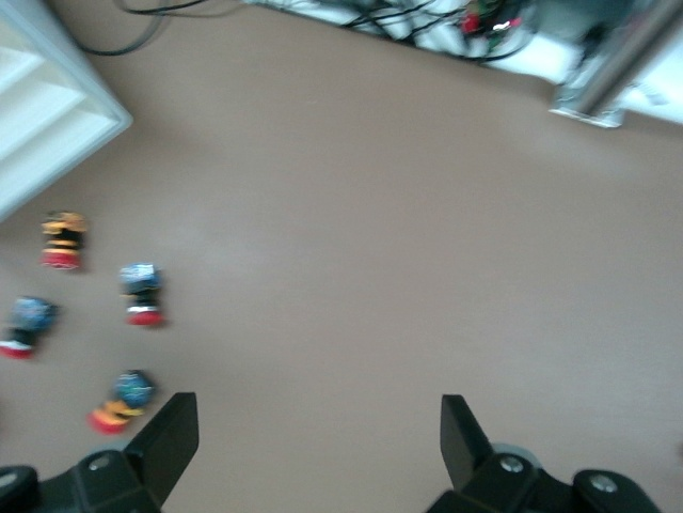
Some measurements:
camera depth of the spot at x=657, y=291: 501 mm
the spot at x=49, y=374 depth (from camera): 547 mm
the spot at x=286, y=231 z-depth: 557 mm
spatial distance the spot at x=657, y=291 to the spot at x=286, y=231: 471 mm
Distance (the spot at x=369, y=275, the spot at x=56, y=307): 434 mm
